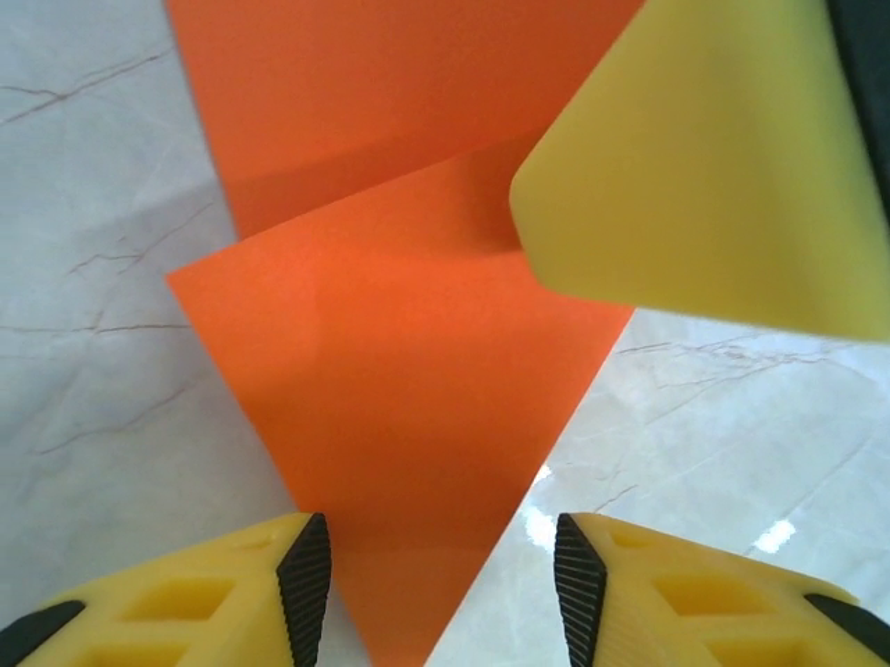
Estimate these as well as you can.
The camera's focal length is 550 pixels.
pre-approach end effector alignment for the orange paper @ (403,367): 1cm to the left, 2cm up.
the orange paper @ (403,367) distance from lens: 11cm.
